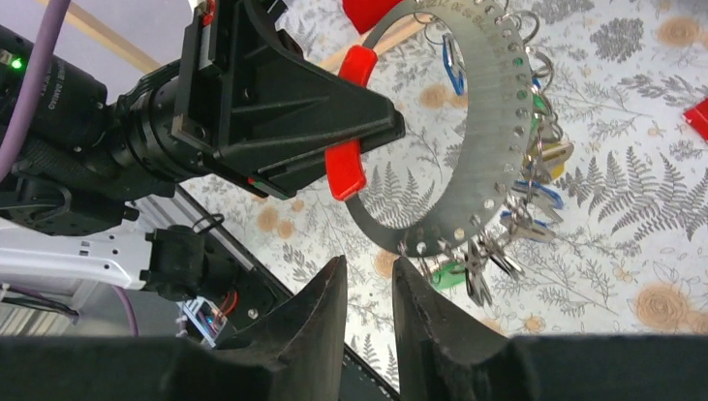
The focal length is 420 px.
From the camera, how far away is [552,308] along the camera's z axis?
0.428 metres

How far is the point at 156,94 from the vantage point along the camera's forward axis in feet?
0.794

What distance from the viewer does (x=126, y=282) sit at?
1.590 ft

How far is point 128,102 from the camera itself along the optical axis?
24.8 cm

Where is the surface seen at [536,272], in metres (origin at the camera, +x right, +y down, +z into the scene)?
(0.200, 0.079, 0.447)

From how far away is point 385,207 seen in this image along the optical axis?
0.559 meters

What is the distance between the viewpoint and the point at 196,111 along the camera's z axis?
0.687ft

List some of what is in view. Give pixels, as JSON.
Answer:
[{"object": "keyring", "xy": [484, 123]}]

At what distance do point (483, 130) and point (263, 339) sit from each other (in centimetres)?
12.8

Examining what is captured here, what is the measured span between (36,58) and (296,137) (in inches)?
5.02

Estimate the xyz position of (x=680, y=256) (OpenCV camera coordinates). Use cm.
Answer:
(32.0, 5.4, 39.2)

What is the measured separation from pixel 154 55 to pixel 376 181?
0.442 m

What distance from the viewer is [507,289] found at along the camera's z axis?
0.455 m

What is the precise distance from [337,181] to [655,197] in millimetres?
393

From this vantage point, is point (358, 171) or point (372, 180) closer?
point (358, 171)

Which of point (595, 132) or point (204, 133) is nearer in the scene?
point (204, 133)

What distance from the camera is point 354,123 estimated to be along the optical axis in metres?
0.191

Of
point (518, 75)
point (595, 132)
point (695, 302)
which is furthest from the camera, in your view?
point (595, 132)
